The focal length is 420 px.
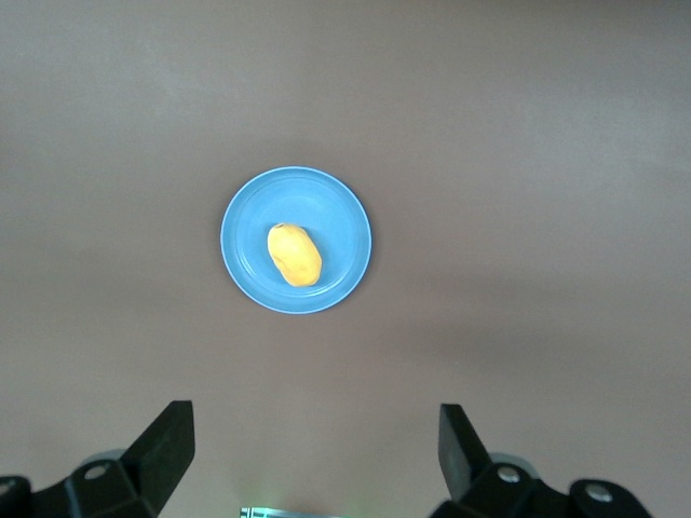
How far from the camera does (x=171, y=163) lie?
0.552 m

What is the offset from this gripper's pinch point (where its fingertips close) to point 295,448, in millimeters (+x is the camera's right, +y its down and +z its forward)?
(-71, 232, 482)

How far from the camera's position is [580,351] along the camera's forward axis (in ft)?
2.005

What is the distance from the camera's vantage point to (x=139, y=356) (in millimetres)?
612

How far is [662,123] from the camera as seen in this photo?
1.784 feet

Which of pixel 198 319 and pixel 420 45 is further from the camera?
pixel 198 319

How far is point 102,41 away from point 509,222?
57.6 centimetres

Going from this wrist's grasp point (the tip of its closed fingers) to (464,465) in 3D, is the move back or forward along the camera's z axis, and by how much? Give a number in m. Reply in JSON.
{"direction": "back", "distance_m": 0.048}

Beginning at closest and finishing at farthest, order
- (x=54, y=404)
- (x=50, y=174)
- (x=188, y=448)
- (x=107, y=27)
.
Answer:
1. (x=188, y=448)
2. (x=107, y=27)
3. (x=50, y=174)
4. (x=54, y=404)

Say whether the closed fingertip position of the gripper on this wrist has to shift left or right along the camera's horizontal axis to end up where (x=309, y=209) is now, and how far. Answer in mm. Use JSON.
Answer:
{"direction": "left", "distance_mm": 41}

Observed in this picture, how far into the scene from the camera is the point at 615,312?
599 millimetres

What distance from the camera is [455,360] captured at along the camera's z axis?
61.4 centimetres

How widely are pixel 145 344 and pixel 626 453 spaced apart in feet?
2.478

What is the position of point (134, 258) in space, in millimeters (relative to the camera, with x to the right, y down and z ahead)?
(-298, -3, 579)

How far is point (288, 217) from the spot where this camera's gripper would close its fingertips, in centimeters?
42.1

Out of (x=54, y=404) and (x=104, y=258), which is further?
(x=54, y=404)

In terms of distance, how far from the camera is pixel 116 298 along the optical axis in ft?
1.941

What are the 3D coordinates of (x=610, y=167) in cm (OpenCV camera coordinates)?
(35.2, -12.5, 55.6)

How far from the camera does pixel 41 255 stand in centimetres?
57.7

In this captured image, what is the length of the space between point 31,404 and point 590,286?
2.769 feet

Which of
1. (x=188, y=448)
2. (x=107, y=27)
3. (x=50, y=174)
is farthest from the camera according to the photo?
(x=50, y=174)

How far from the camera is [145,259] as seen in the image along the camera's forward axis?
58.0 cm

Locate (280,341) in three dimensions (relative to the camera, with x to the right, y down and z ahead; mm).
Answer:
(-99, 118, 607)

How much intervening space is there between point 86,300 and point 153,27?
37.9 centimetres

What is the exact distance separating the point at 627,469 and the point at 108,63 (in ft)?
3.128

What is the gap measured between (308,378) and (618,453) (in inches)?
19.65
